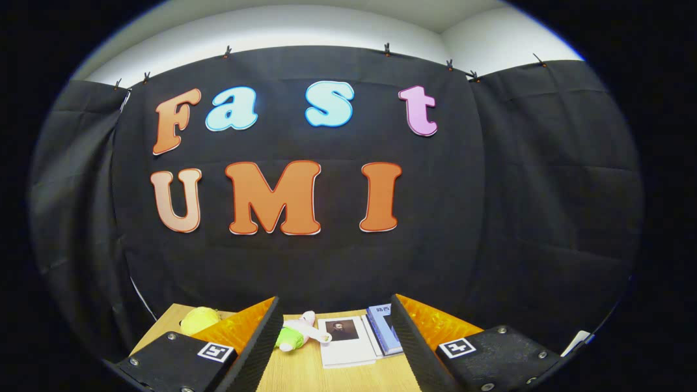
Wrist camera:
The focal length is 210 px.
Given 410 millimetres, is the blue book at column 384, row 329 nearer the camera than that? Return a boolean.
False
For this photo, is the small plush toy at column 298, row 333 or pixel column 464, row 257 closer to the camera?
The small plush toy at column 298, row 333 is the nearer one.
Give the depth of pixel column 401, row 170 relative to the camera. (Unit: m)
Somewhere near 0.874 metres.
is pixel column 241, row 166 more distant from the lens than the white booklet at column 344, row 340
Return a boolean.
True
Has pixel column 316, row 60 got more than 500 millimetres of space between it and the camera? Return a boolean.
True
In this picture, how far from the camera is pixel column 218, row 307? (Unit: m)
About 0.751 metres from the camera.
